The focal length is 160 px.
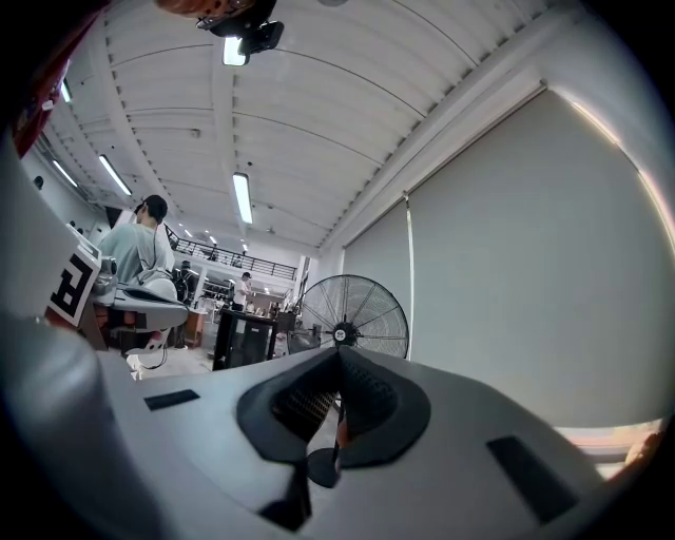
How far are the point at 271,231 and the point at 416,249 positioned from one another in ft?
8.343

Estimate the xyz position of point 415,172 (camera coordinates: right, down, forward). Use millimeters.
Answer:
(785, -989, 1404)

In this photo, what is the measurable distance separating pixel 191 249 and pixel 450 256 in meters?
6.277

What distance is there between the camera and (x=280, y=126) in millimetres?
1324

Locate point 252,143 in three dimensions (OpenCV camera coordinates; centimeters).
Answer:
(-105.5, -153.0, 152.0)

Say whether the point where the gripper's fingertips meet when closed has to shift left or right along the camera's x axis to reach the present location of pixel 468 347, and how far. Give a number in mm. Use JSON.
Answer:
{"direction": "right", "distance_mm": 795}

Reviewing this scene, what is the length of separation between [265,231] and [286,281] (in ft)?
5.153

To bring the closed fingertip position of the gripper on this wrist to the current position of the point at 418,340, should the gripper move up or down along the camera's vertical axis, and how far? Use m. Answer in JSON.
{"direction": "down", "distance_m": 0.515}

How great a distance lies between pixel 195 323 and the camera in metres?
2.624

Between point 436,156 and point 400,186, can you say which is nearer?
point 436,156

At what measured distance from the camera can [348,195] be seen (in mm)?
2307

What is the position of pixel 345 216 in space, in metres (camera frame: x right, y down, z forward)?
(0.116, -0.889, 2.657)

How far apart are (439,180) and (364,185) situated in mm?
1071

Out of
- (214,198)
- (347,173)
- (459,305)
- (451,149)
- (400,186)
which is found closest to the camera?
(459,305)

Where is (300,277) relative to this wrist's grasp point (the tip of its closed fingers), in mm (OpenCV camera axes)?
(-1119, 222, 4466)

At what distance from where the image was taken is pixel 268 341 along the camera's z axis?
121.9 centimetres

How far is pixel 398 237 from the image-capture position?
169.1 cm

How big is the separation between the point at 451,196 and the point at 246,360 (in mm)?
2189

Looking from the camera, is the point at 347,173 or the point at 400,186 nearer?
the point at 400,186

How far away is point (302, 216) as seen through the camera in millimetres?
2958

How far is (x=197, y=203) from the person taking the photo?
2.625 m

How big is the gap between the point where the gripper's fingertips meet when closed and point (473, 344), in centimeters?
109.8

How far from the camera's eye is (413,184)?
59.76 inches

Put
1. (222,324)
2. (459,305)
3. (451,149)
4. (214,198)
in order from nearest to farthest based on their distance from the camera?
(459,305) < (451,149) < (222,324) < (214,198)

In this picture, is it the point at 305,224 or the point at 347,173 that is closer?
the point at 347,173

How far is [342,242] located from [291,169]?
1622 millimetres

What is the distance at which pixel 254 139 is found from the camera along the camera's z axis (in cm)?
146.8
